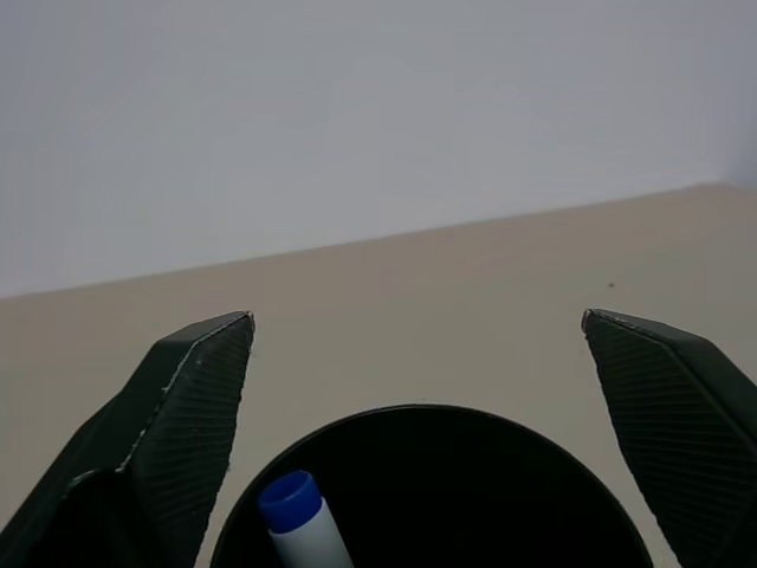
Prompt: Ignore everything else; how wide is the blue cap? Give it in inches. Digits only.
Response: 0.7

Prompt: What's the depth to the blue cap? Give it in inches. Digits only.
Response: 5.4

